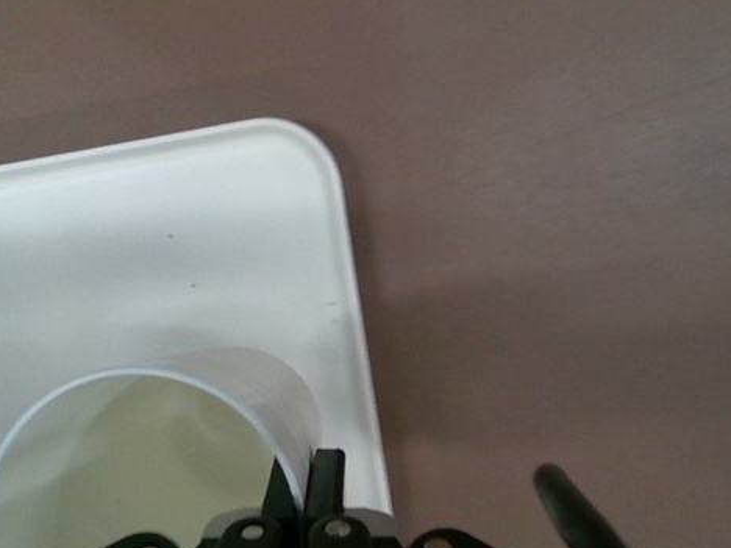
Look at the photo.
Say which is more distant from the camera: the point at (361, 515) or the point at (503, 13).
point at (503, 13)

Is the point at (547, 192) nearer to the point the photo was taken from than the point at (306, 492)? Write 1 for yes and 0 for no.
0

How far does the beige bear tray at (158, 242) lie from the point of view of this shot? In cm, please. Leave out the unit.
27.8

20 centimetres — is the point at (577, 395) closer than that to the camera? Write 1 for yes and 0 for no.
0

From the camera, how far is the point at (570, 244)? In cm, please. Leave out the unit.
26.5

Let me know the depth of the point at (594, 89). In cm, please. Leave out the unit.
25.6

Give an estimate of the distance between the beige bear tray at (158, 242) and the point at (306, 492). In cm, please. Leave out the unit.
17.5

